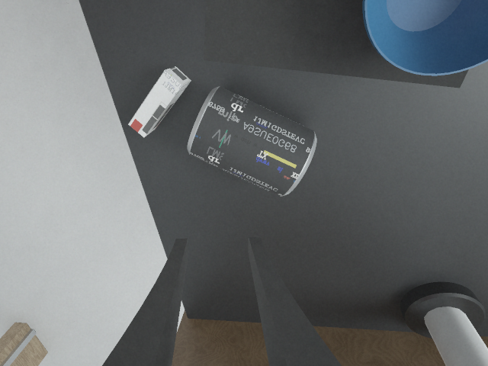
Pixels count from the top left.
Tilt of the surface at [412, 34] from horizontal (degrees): 42 deg
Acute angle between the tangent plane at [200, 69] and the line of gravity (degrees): 90 deg
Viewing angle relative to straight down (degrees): 29 deg
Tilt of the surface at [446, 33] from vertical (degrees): 42 deg
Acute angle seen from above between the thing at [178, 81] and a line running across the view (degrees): 47 deg
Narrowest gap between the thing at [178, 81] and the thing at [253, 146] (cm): 3.0 cm
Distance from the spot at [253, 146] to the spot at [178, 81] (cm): 10.1 cm
